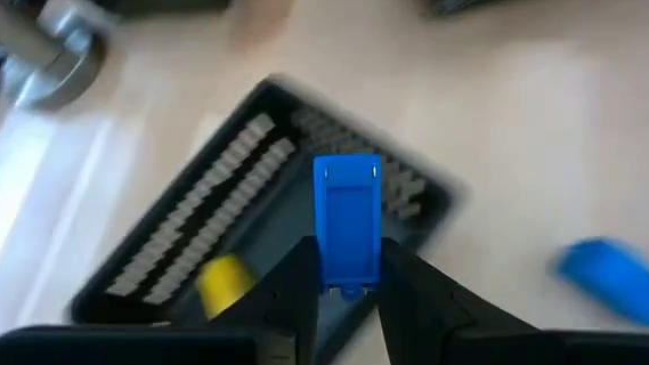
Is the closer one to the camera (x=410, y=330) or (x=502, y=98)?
(x=410, y=330)

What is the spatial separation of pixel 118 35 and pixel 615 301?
0.392 metres

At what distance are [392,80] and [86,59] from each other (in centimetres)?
25.5

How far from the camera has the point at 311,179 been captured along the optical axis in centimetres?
22.0

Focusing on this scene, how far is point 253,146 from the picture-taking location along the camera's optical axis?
0.652ft

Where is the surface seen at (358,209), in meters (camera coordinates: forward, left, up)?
(0.094, -0.009, -0.007)

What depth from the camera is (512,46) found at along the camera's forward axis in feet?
0.721

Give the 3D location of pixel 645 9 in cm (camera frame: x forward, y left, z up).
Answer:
(20.8, -17.4, 9.4)

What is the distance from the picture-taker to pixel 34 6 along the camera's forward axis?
36.9cm

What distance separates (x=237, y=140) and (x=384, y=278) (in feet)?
0.408

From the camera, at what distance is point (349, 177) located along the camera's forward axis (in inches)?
3.71

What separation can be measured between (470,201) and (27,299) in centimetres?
29.5

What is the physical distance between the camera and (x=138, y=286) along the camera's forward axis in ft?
0.620

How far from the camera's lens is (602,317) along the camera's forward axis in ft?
0.533

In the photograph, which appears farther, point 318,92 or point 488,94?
point 318,92

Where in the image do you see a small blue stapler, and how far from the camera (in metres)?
(348, 218), 0.094 metres

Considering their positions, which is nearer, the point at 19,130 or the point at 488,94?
the point at 488,94

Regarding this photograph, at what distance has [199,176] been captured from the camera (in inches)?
7.20
